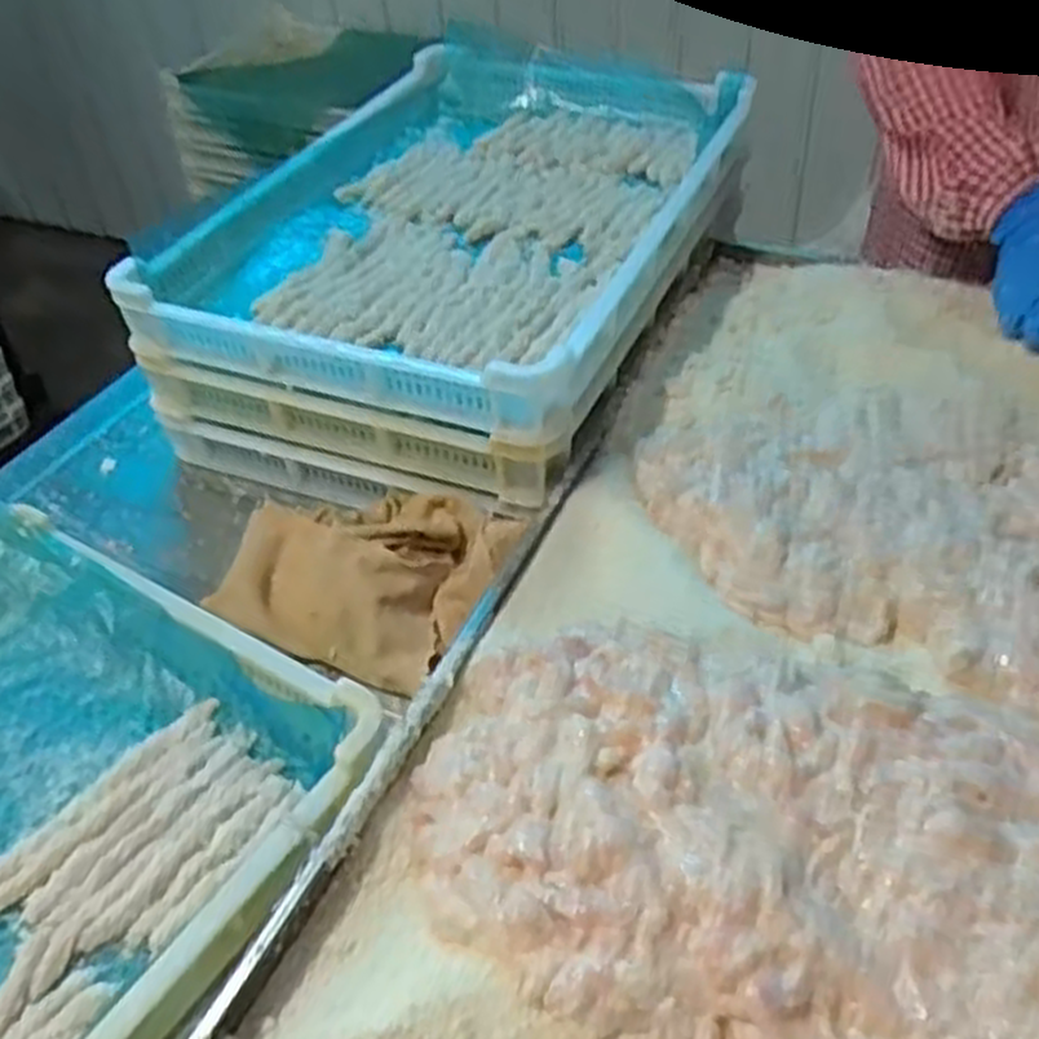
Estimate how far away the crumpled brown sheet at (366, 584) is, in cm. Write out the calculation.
Opposite edges: (255, 508), (467, 617)
Actual size ≈ 17.6 cm
Size in the image = √((467 - 255)² + (617 - 508)²) = 238 px
Focal length ≈ 1030 px
Distance from the camera = focal length × actual size / size in the image = 1030 × 17.6 / 238 = 76.2 cm
